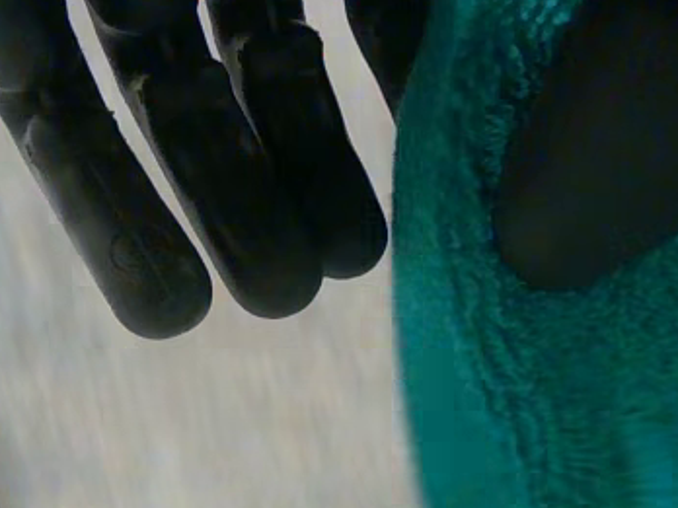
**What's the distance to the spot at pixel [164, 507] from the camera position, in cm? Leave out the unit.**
65

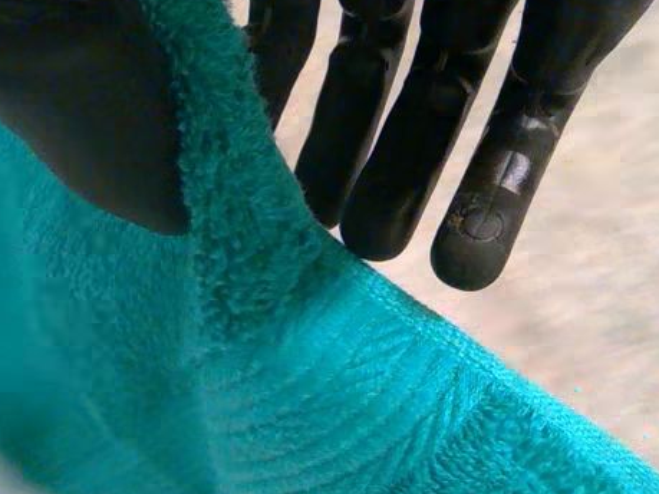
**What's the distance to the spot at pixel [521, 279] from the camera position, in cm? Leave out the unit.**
65

